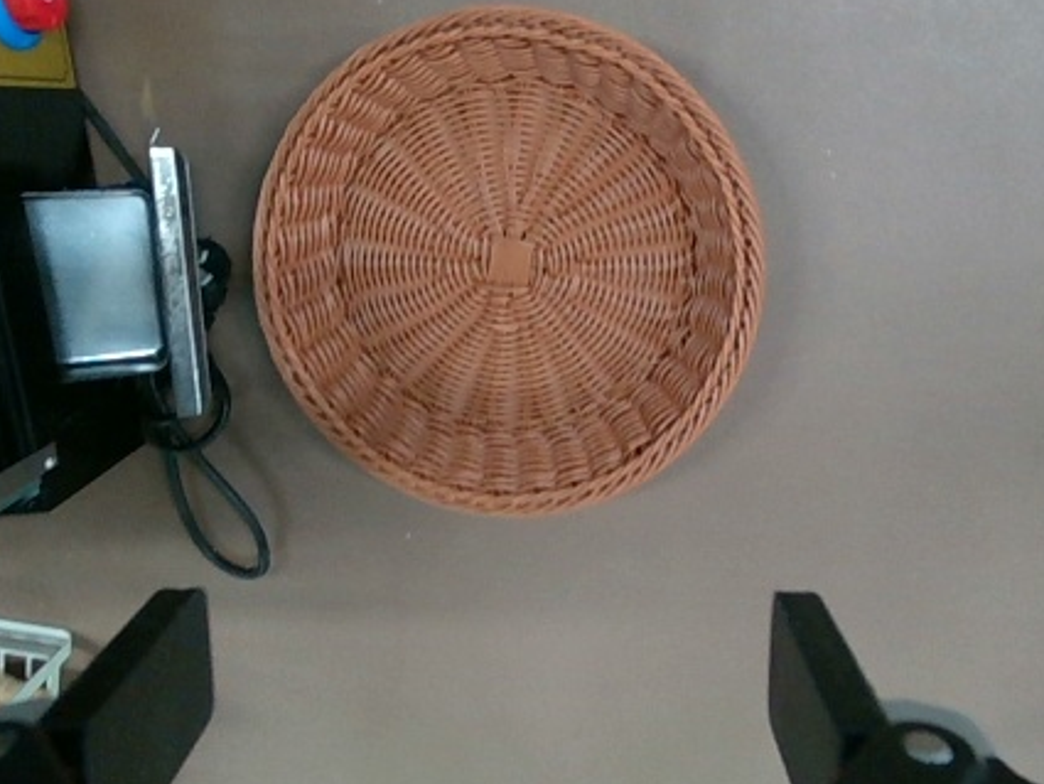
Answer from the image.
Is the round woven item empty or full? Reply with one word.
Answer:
Empty
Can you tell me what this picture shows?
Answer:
A round wicker basket sits on a plain greyish surface between two dark gripper fingers, with a black and metal device and a looped dark cord on the left.
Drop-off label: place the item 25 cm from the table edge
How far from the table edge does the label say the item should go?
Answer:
25 cm
Quick one: depth of the empty basket near (509, 256)? [millimeters] Roughly is fine.
Answer:
The camera is 574 mm from the empty basket near (509, 256).
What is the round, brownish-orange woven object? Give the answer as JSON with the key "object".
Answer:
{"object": "wicker basket"}
the empty basket near (509, 256), width
[millimeters] Roughly is fine.
Answer:
roughly 287 mm
